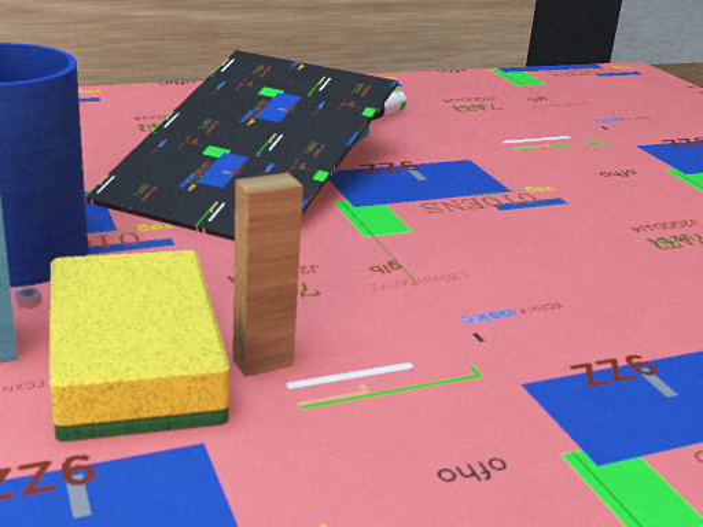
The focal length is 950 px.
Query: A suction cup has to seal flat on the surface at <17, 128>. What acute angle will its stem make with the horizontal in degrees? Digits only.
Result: 0
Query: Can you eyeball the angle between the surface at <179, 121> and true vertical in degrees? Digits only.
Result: 75
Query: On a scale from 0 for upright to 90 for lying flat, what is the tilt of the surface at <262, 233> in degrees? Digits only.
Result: 0
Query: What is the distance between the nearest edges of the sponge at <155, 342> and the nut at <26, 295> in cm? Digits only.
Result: 0.9
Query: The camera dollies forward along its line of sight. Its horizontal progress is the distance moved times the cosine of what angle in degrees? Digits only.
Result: 27
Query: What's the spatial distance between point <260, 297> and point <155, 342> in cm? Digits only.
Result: 4.3
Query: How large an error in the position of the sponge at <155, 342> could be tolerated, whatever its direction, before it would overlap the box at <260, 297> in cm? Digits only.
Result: 0.8
